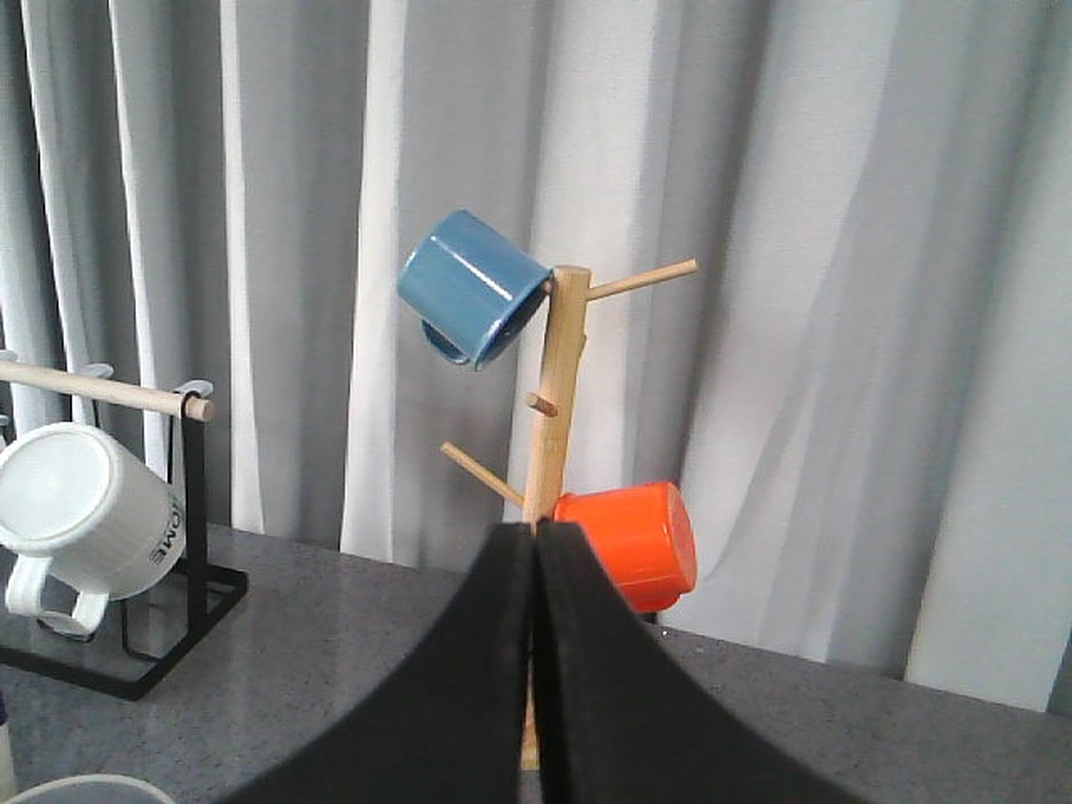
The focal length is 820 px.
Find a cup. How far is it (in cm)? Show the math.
Position in the image: (91, 520)
Edges: (92, 427), (92, 632)
Span in pixels = 632 - 427 = 205 px
Physical span: about 12.4 cm
Distance = focal length * physical span / span in pixels = 820 * 12.4 / 205 = 49.6 cm
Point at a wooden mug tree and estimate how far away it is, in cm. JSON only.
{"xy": [572, 288], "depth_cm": 45.9}
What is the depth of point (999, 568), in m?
0.56
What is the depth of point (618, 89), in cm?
52.6
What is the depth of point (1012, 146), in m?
0.52
